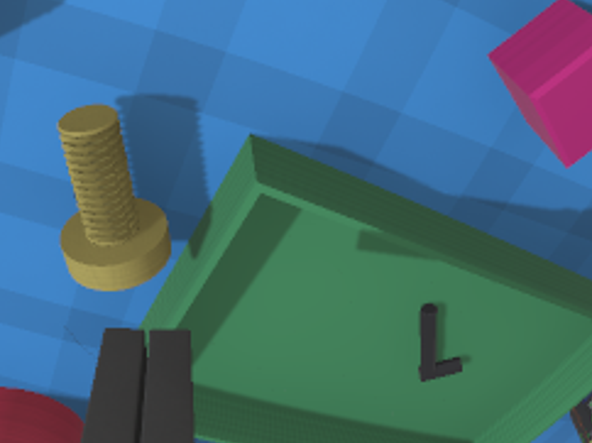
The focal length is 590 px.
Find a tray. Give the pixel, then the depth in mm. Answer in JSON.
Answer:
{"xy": [351, 326], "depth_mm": 212}

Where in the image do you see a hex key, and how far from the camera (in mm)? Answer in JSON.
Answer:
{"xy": [426, 348], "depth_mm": 218}

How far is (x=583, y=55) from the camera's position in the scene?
0.426 feet

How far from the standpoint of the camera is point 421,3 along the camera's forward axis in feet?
0.476

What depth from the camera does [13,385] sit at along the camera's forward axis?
0.719 feet

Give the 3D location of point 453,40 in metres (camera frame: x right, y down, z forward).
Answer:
(0.044, -0.048, 0.153)

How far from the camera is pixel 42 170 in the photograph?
0.524 feet

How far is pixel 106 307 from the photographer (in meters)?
0.196

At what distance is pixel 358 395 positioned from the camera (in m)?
0.241

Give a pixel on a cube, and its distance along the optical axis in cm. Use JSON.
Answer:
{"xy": [568, 79], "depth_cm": 13.2}

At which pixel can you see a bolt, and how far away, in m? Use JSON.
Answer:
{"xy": [108, 206], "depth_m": 0.145}

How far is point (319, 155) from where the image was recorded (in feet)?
0.556

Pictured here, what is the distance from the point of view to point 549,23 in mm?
144
